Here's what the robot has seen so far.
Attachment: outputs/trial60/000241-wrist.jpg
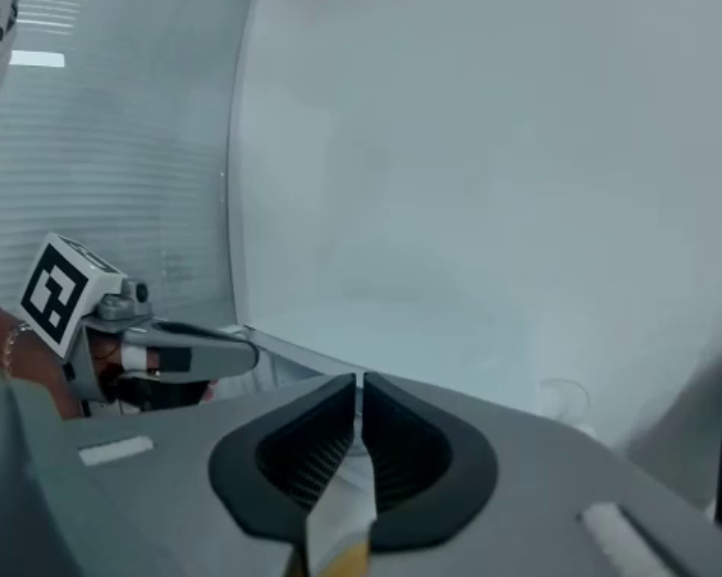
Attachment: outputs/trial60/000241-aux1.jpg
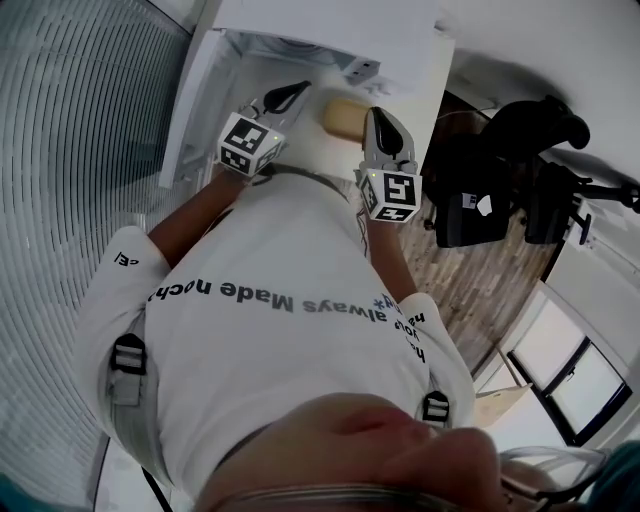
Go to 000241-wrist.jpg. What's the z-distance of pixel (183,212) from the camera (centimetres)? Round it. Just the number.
47
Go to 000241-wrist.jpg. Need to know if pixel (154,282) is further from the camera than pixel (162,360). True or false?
true
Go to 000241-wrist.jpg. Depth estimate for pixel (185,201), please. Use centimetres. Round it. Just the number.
47
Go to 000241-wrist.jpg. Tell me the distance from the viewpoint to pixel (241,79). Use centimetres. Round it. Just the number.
49
